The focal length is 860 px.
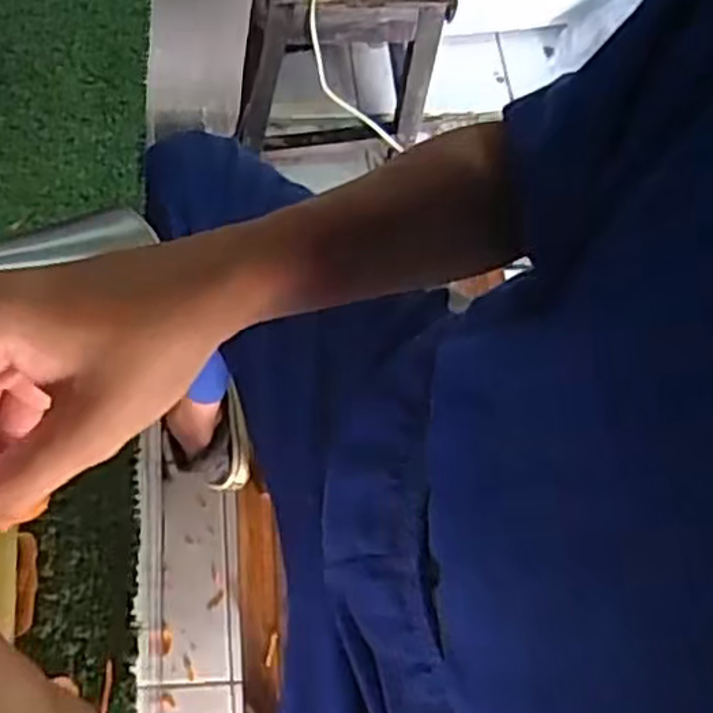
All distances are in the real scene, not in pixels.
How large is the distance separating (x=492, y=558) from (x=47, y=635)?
18.0cm

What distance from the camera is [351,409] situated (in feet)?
1.83

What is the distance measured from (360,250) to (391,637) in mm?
295

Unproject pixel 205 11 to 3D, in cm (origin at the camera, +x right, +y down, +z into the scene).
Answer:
(-20.2, -46.5, 108.2)

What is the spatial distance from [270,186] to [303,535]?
315 millimetres

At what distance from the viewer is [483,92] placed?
5.598 ft

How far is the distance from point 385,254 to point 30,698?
0.641 feet

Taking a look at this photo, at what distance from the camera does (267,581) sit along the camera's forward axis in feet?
3.62

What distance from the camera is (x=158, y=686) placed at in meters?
1.29

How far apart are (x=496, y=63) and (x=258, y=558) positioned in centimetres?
110.0

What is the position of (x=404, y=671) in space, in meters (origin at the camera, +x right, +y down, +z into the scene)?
(0.022, 0.176, 0.547)

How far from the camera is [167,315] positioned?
26.7 cm

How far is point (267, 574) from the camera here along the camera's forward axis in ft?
3.60

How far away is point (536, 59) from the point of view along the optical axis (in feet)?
5.63

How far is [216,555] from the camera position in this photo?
4.363 feet

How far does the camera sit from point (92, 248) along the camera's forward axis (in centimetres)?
36.1

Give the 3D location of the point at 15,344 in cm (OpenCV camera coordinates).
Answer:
(-10.4, -0.4, 25.1)
